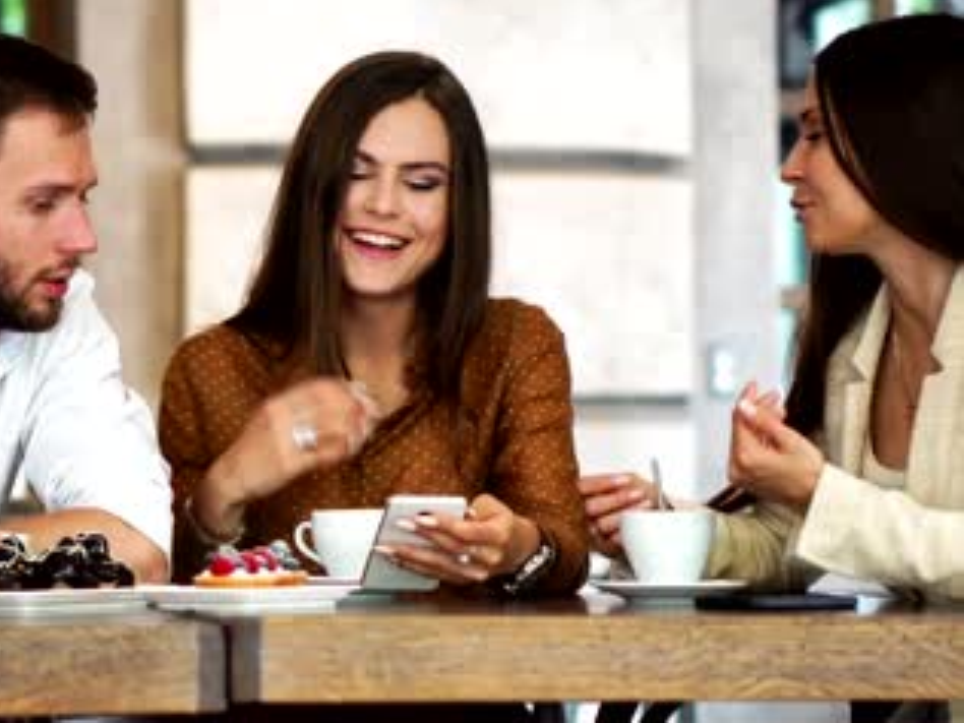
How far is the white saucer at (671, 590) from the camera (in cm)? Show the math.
Opposite edges: (595, 585), (746, 587)
Real span ≈ 12.9 cm
Span in pixels = sqrt((746 - 595)^2 + (587 - 585)^2) = 151 px
Focal length ≈ 2850 px
Distance from the camera = focal length * real span / span in pixels = 2850 * 12.9 / 151 = 243.5 cm
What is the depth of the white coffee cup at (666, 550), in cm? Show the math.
Opposite edges: (621, 537), (713, 537)
Real span ≈ 8.1 cm
Span in pixels = 713 - 621 = 92 px
Distance from the camera = focal length * real span / span in pixels = 2850 * 8.1 / 92 = 250.9 cm
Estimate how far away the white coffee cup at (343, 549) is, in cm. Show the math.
Opposite edges: (292, 540), (375, 540)
Real span ≈ 7.5 cm
Span in pixels = 375 - 292 = 83 px
Distance from the camera = focal length * real span / span in pixels = 2850 * 7.5 / 83 = 257.5 cm
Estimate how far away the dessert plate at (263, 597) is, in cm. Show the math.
Opposite edges: (147, 599), (349, 596)
Real span ≈ 16.0 cm
Span in pixels = sqrt((349 - 147)^2 + (599 - 596)^2) = 202 px
Distance from the camera = focal length * real span / span in pixels = 2850 * 16.0 / 202 = 225.7 cm
